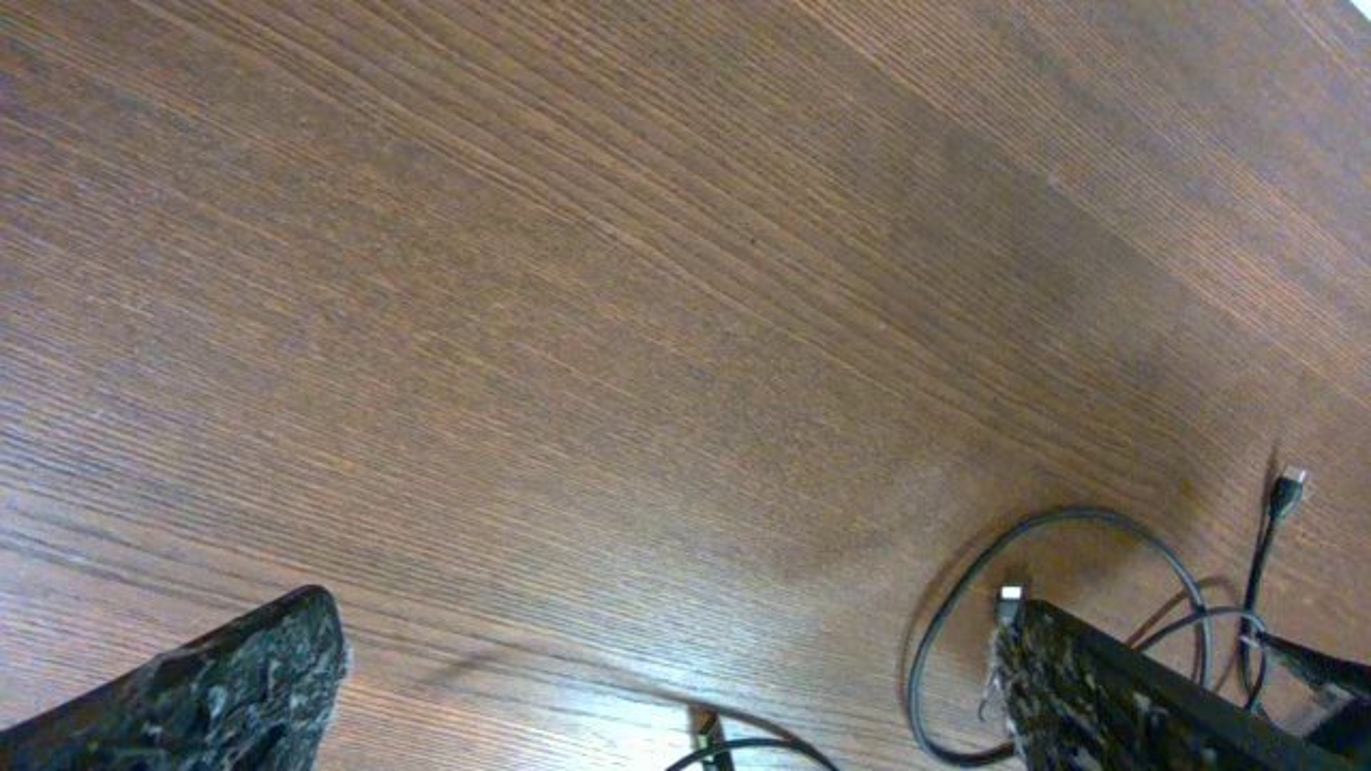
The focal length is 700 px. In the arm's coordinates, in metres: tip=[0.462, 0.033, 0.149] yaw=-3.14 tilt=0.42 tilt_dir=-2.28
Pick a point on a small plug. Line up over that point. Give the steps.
Small plug: at (1288, 489)
Going straight down, the gripper lands at: (558, 420)
Error right in the picture ≈ 0.368 m
Error up in the picture ≈ -0.050 m
Picture right, in the arm's axes = (cos(yaw), sin(yaw)) = (cos(-3.14), sin(-3.14)) = (-1.000, -0.002)
Picture up, in the arm's axes = (-sin(yaw), cos(yaw)) = (0.002, -1.000)
Move = error right × picture right + error up × picture up = 0.368 × (-1.000, -0.002) + (-0.050) × (0.002, -1.000) = (-0.368, 0.049) m
Goal = tip + move = (0.462, 0.033) + (-0.368, 0.049) = (0.094, 0.082) m
Length of the move = √((-0.368)² + 0.049²) = 0.371 m
Lined up to begin with (within 0.02 m)? 0.371 ≥ 0.02, so no
